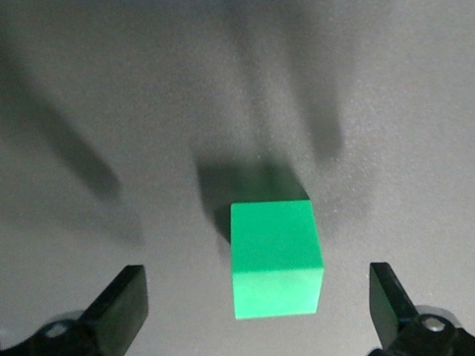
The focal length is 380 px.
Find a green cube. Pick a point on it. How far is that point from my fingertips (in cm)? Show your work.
Where the fingertips would meet: at (259, 288), depth ≈ 16.4 cm
Green cube: at (273, 259), depth ≈ 14.4 cm
Ahead = object depth - fingertip depth = 14.4 - 16.4 = -2.0 cm
Right of the fingertips ≈ 0.7 cm
Down from the fingertips ≈ -1.9 cm
Distance = sqrt(ahead^2 + right^2 + down^2) = sqrt((-2.0)^2 + 0.7^2 + (-1.9)^2) = 2.8 cm
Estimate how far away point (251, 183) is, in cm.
15.6
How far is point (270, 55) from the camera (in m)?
0.120
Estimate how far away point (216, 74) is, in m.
0.122
